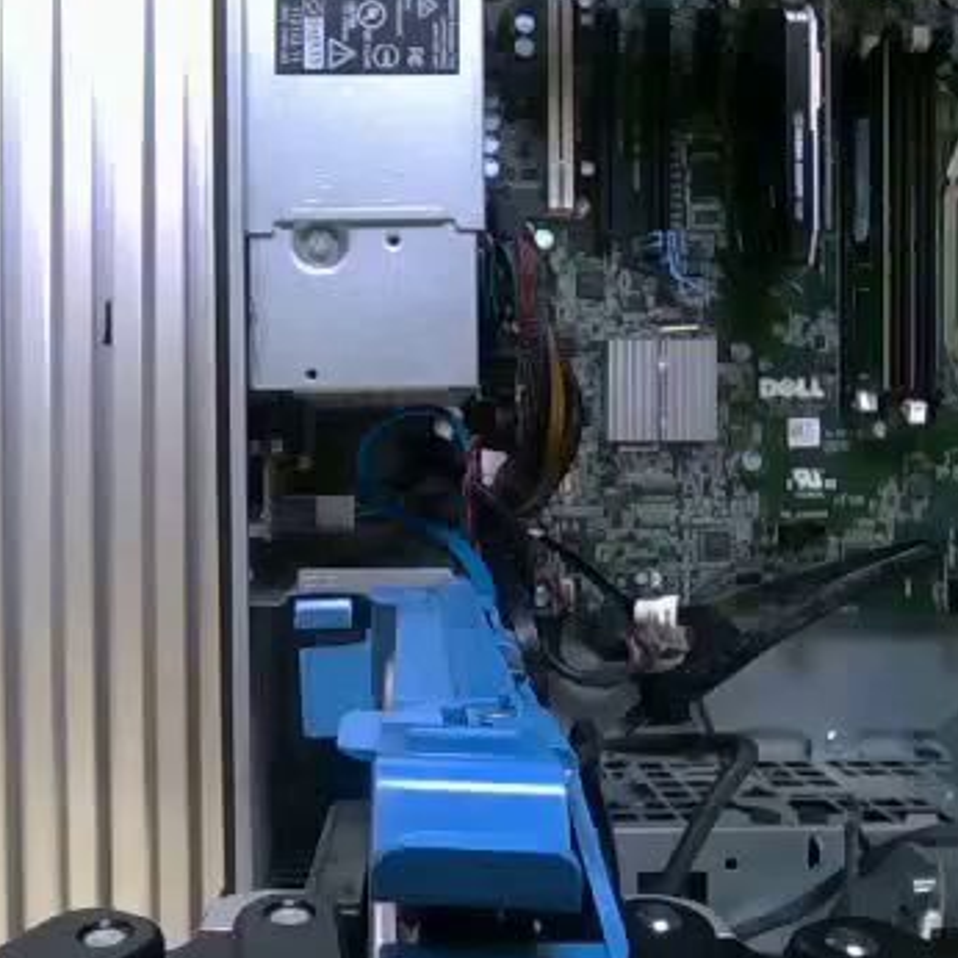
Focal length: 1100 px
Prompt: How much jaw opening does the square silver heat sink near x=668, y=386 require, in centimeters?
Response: 4.3 cm or so.

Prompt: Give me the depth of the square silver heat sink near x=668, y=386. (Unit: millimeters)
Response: Looks like 434 mm.

